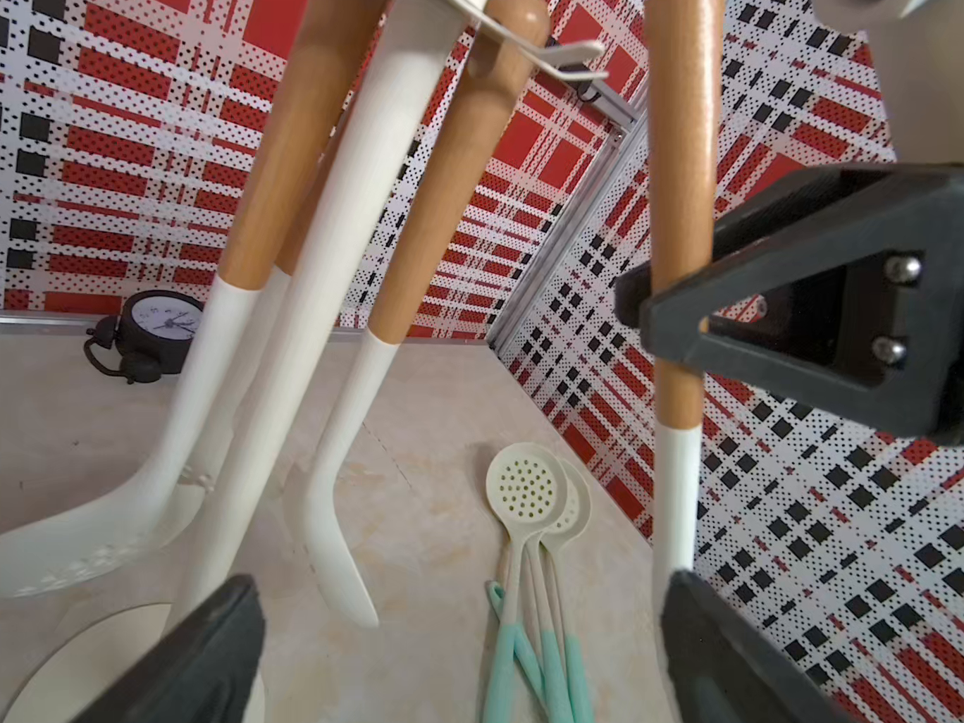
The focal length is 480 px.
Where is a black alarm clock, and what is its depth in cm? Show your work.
Pixel: (153, 325)
Endpoints: (124, 377), (157, 289)
Size in pixels = √((157 − 124)² + (377 − 289)²) = 94 px
Actual size ≈ 9.8 cm
Depth = focal length × actual size ÷ size in pixels = 480 × 9.8 ÷ 94 = 50.0 cm
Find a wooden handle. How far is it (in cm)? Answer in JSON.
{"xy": [497, 73], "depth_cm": 15.2}
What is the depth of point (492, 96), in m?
0.155
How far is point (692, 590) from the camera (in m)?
0.086
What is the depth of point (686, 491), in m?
0.150
